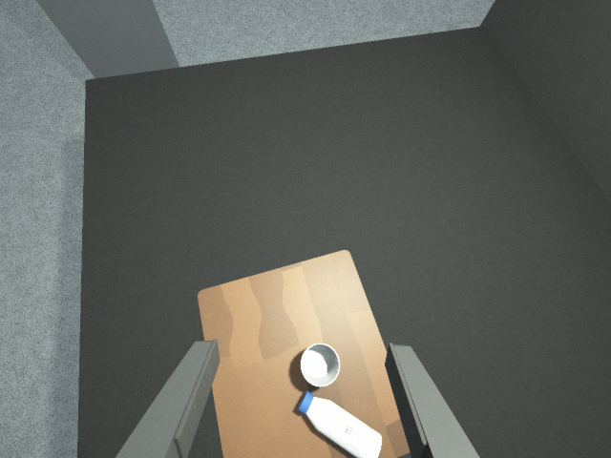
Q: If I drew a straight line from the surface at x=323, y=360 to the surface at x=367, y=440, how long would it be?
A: Roughly 0.13 metres
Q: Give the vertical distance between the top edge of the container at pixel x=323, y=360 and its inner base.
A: Roughly 0.06 metres
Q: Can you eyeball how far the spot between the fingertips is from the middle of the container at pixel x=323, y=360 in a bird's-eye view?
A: Roughly 0.05 metres
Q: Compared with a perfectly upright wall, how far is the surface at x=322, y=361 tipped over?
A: Roughly 90°
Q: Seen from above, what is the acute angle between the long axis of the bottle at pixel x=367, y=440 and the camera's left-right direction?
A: Roughly 31°
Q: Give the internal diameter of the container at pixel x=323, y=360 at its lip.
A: Roughly 0.06 metres
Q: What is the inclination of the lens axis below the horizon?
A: Roughly 69°
